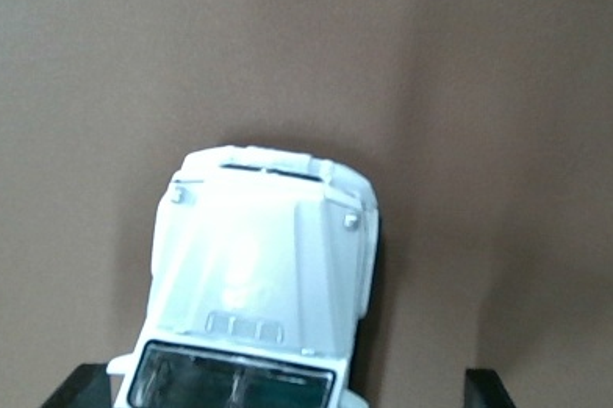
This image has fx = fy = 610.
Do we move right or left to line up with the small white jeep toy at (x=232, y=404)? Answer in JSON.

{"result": "left"}

